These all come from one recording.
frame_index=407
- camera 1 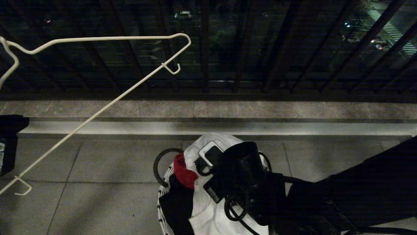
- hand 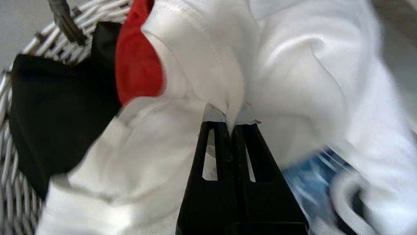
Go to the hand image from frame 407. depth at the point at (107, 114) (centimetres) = 21.1
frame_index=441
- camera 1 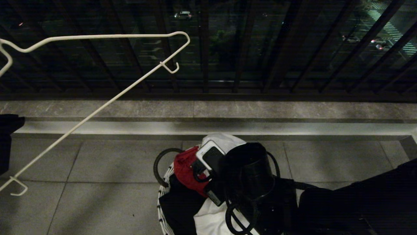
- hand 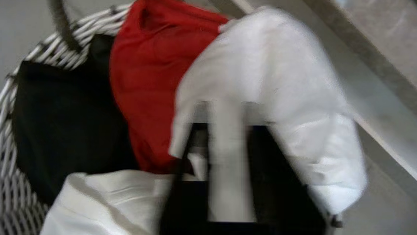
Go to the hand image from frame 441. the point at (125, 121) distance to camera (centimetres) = 24.3
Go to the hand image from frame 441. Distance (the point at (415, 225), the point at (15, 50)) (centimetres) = 108.8
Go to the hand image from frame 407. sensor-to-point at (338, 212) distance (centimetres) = 14.6
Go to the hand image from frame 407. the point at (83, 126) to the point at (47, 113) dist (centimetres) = 3.2
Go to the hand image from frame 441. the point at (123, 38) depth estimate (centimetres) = 24.7
